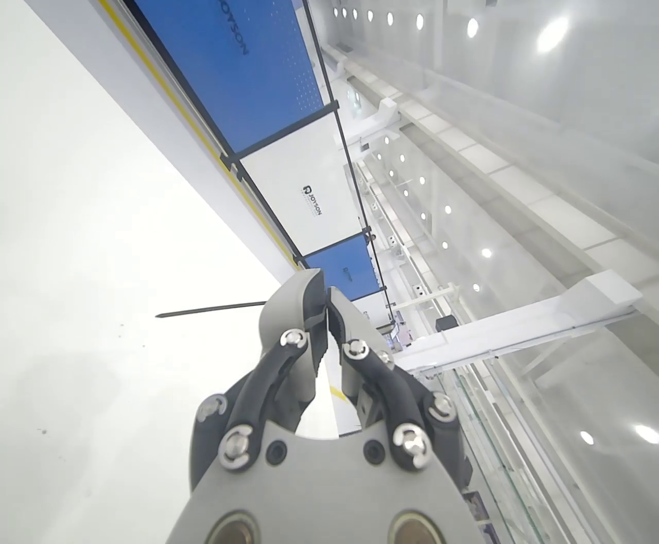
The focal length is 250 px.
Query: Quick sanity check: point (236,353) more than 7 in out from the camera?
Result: yes
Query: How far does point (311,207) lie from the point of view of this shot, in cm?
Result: 219.8 cm
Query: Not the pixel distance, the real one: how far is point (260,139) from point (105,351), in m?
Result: 2.124 m
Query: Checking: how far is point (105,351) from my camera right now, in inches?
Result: 8.0 in
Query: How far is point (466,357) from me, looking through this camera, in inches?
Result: 109.3 in
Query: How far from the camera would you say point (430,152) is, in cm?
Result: 472.9 cm
